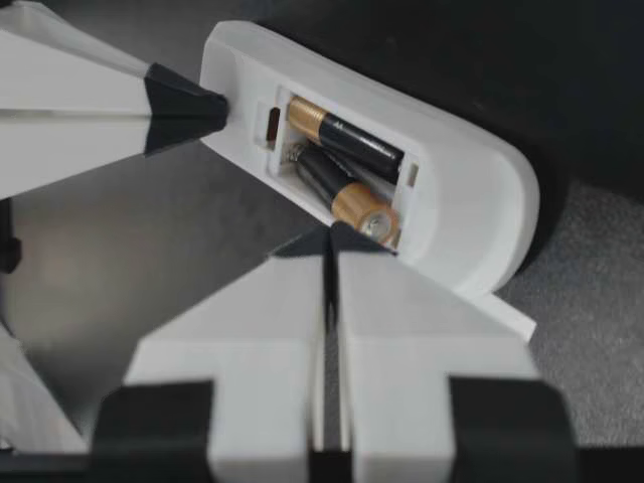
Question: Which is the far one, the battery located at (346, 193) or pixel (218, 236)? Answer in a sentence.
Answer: Of the pair the battery located at (346, 193) and pixel (218, 236), the one farther out is pixel (218, 236).

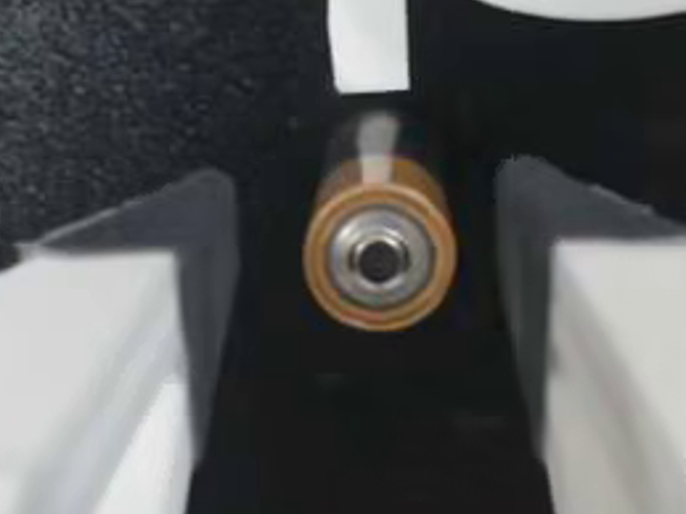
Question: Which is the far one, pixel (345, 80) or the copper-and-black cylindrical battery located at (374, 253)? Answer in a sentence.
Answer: Of the pair pixel (345, 80) and the copper-and-black cylindrical battery located at (374, 253), the one farther out is pixel (345, 80).

